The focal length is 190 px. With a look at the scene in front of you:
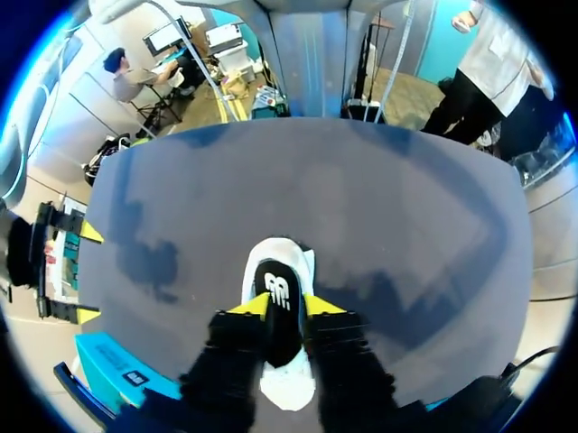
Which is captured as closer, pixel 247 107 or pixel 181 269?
pixel 181 269

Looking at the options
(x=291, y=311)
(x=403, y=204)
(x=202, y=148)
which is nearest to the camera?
(x=291, y=311)

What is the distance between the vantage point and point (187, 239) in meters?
0.346

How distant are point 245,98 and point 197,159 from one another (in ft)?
4.900

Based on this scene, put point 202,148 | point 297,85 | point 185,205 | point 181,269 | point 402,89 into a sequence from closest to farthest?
point 181,269, point 185,205, point 202,148, point 297,85, point 402,89

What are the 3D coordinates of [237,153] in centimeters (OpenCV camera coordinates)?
(-10.7, -14.4, 38.0)

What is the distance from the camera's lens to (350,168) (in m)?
0.336

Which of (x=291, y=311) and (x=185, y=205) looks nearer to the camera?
(x=291, y=311)

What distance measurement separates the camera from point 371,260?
29.0cm

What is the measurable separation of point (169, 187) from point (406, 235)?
20.18 inches

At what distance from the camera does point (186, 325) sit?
0.985 feet

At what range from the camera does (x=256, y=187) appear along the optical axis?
35.2cm

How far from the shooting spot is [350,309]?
0.274 m

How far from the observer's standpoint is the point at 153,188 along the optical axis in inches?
15.63

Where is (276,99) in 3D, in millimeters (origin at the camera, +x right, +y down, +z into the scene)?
(-60, -691, 929)

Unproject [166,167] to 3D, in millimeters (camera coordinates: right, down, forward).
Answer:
(-311, -139, 408)

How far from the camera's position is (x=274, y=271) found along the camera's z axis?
0.741 ft

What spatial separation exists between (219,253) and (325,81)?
2.053 ft

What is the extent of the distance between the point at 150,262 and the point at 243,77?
1.848 metres

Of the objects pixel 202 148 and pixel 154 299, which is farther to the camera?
pixel 202 148

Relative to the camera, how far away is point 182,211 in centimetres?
36.4

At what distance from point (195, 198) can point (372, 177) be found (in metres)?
0.356

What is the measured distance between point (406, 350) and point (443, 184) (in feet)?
1.113
